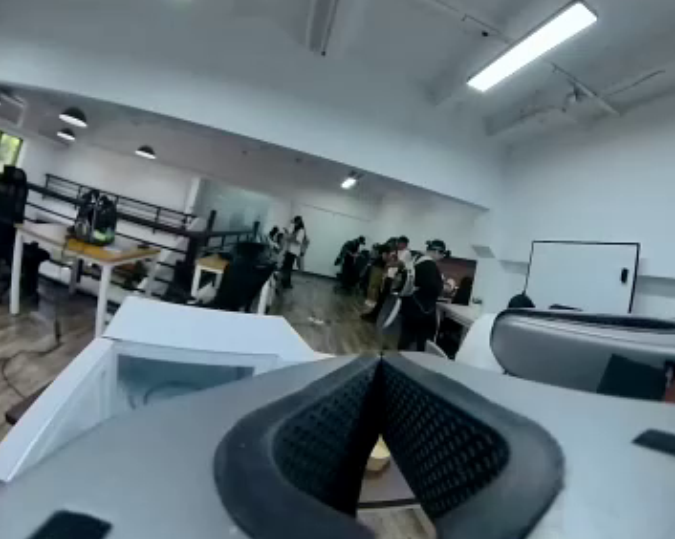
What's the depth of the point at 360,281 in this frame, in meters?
~5.464 m
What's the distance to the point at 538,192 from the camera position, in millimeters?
~2902 mm
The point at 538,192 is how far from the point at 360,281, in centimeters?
~344.0 cm
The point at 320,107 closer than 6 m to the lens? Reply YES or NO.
YES
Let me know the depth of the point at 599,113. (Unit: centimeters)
~198.6 cm
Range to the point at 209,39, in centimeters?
~258.1 cm
